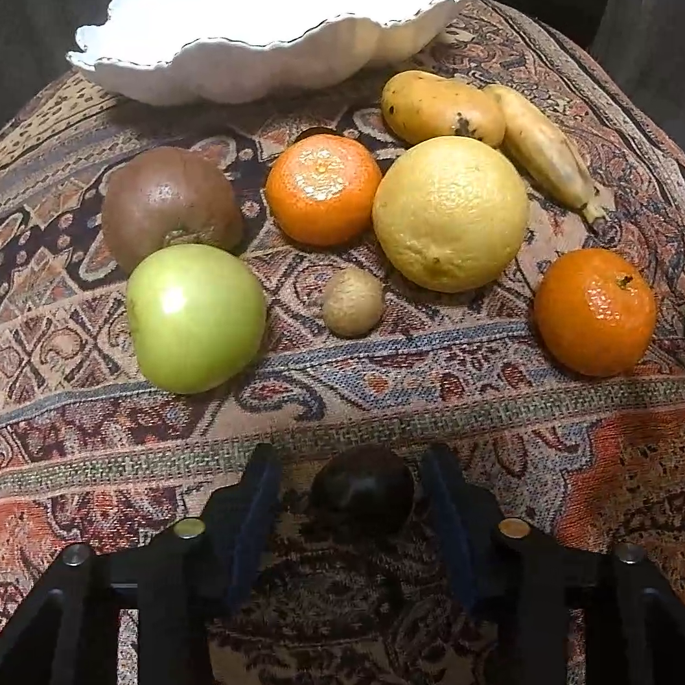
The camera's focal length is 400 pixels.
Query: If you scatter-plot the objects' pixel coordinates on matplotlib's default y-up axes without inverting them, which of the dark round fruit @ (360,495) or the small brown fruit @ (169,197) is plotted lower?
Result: the small brown fruit
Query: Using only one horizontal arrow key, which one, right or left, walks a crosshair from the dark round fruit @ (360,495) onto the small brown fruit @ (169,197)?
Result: left
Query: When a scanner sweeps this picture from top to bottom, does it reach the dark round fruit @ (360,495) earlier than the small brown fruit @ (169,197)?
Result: no
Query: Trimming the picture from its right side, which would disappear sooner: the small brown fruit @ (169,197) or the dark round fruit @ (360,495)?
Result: the dark round fruit
